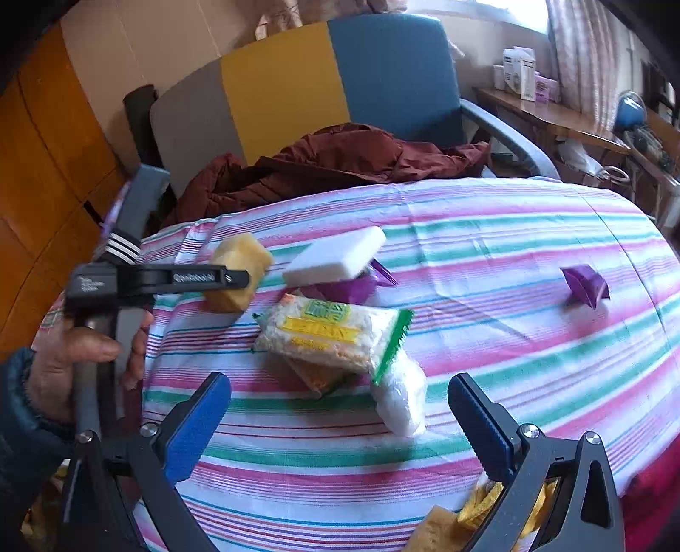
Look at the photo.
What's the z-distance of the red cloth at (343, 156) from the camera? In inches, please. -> It's roughly 16.4 inches from the lens.
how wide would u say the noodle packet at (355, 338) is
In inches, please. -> Around 1.8 inches, I'd say.
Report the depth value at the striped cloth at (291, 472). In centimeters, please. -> I'd estimate 16.0 centimeters.
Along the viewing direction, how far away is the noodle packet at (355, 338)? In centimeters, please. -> It's roughly 17.0 centimeters from the lens.
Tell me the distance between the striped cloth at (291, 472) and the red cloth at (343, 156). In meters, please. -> It's about 0.461 meters.
